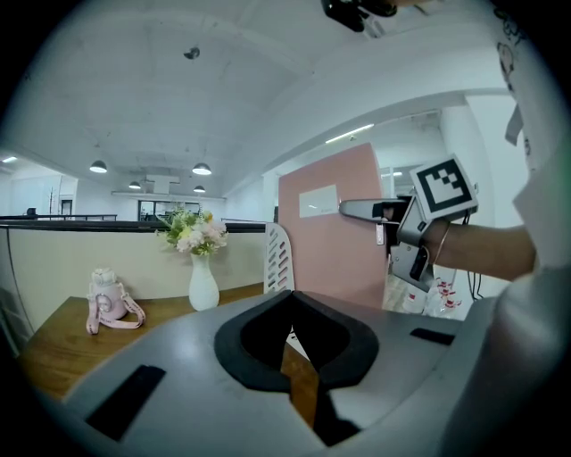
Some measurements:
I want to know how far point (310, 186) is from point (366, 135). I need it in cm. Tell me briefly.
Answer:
distance from point (310, 186) to point (366, 135) is roughly 354.1 cm
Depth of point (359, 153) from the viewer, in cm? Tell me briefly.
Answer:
The range from the camera to point (359, 153) is 19.8 cm.
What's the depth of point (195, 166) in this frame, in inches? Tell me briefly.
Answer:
The camera sees point (195, 166) at a depth of 112.9 in.
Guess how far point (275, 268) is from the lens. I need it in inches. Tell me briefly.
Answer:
From where the picture was taken, point (275, 268) is about 13.2 in away.
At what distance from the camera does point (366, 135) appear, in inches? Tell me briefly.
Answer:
Along the camera's viewing axis, point (366, 135) is 99.8 in out.
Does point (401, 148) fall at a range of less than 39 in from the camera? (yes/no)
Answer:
no
